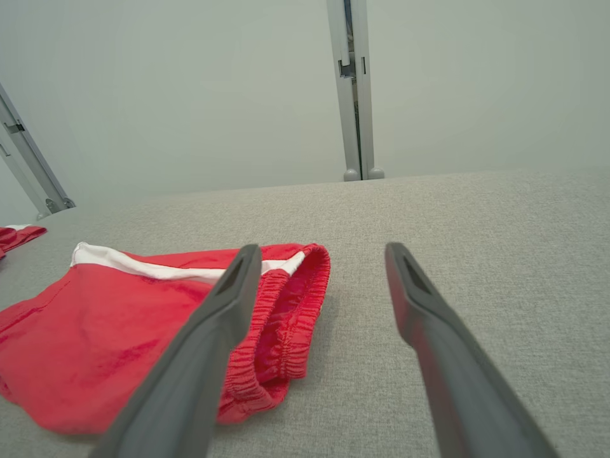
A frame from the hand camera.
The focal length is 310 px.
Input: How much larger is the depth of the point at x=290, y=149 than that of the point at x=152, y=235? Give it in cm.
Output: 41.9 cm
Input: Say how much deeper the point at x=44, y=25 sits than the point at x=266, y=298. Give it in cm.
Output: 56.7 cm
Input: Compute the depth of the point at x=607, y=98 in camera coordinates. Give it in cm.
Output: 63.4 cm
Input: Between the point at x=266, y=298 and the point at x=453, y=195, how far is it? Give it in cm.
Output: 29.4 cm
